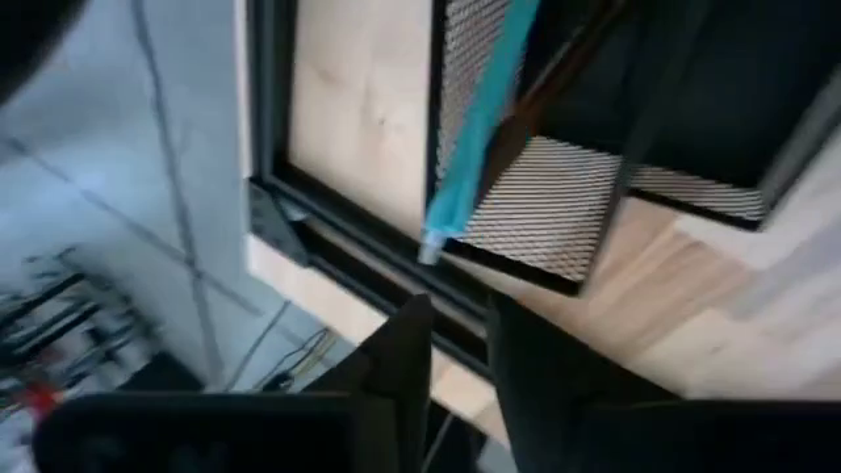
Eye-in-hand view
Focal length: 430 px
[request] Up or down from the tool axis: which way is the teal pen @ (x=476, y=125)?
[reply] up
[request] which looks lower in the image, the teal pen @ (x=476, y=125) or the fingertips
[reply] the fingertips
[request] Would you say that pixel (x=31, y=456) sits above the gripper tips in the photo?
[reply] no
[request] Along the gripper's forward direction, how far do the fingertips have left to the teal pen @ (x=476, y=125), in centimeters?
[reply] ~2.9 centimeters
